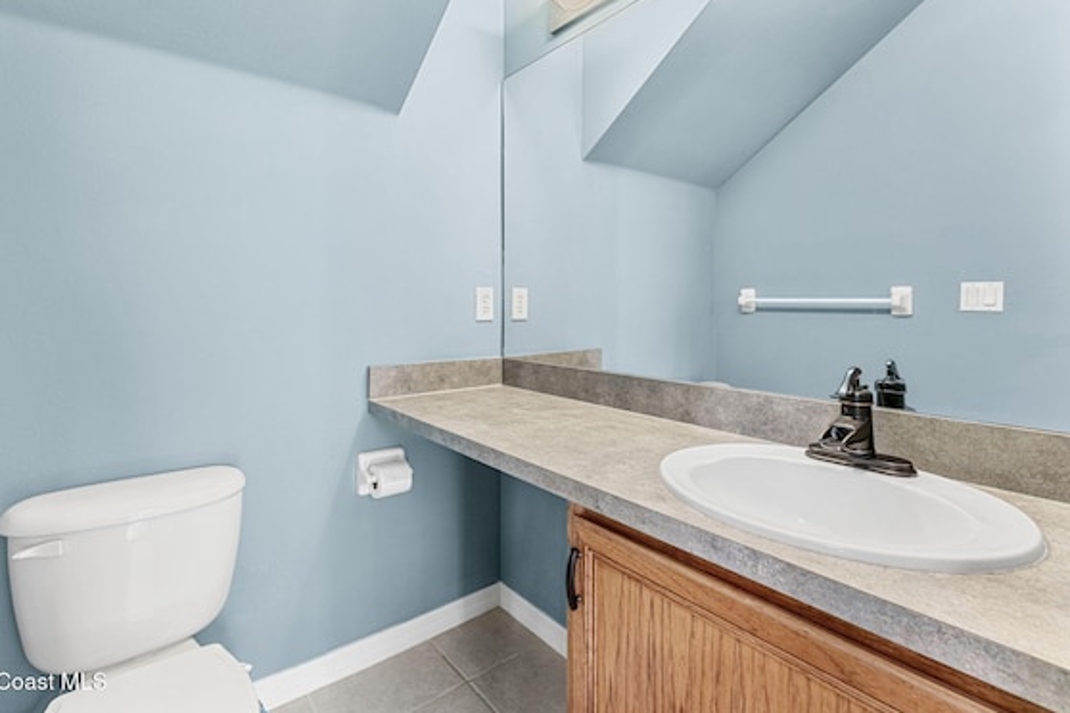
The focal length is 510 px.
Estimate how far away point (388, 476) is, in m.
1.590
